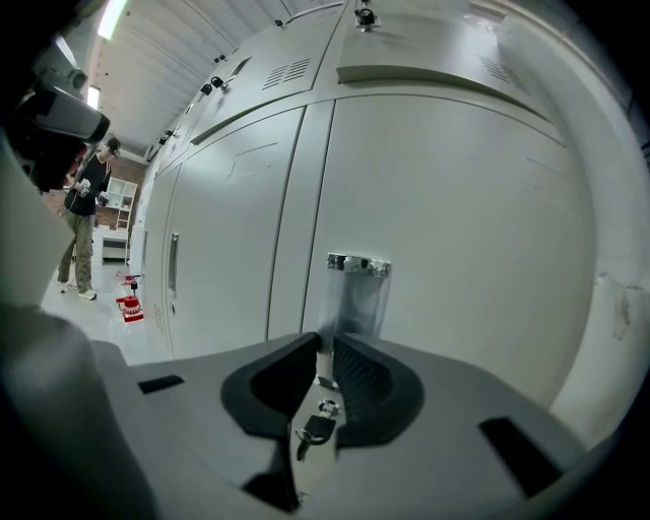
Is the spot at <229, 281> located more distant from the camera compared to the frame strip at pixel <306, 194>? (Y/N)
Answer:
Y
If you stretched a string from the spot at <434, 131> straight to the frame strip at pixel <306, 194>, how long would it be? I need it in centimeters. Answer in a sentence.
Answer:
A straight line from the spot at <434, 131> to the frame strip at pixel <306, 194> would be 10.9 cm long.
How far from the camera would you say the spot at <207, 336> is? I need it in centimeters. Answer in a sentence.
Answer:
Seen from the camera, the spot at <207, 336> lies at a depth of 15.3 cm.
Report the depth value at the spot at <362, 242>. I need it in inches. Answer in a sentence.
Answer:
Relative to the camera, the spot at <362, 242> sits at a depth of 3.8 in.
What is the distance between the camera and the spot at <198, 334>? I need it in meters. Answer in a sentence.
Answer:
The range from the camera to the spot at <198, 334> is 0.162 m.
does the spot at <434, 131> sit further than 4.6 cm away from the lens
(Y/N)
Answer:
Y
